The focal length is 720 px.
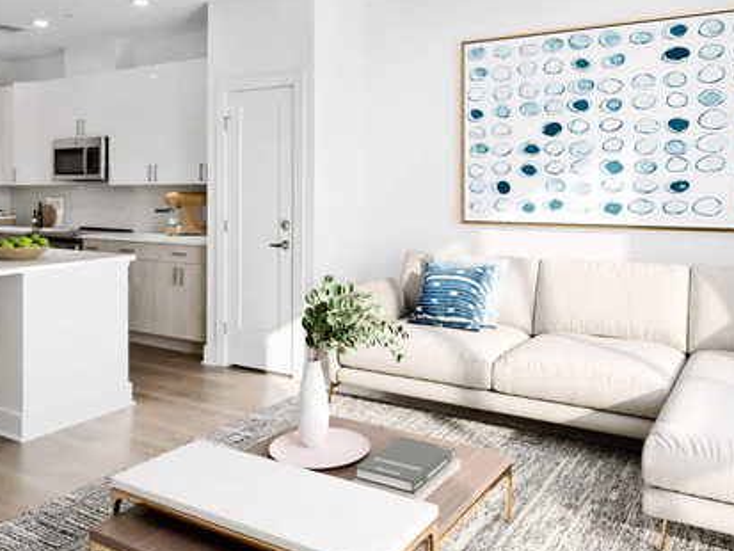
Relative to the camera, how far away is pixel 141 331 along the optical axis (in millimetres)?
5728

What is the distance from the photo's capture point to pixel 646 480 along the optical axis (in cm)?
272

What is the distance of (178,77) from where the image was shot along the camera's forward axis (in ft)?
18.4

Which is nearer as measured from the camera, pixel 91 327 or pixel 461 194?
pixel 91 327

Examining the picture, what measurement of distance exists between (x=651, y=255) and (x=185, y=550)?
3.43m

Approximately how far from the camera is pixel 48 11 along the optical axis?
17.1 feet

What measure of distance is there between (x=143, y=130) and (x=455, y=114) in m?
2.63

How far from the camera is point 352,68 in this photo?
5.05m

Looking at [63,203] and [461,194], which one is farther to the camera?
[63,203]

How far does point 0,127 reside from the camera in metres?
6.75

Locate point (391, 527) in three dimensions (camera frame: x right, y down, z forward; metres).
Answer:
(0.06, 0.64, 1.89)

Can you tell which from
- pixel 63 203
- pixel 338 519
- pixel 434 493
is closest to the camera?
pixel 338 519

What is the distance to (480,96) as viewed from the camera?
482cm

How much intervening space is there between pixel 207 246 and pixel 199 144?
0.86m

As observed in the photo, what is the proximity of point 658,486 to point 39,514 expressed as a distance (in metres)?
2.27

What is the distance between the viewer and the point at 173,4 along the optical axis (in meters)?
5.08

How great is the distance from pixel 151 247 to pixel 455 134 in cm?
250

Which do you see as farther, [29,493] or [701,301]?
[701,301]

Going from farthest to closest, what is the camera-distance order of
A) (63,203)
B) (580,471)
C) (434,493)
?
1. (63,203)
2. (580,471)
3. (434,493)

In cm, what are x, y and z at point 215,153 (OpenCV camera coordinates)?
(-108, -87, 505)

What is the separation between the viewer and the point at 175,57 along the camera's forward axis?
605 cm

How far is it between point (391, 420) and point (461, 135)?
1994 mm

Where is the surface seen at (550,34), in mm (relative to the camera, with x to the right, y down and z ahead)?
(1119, -1492, 4576)
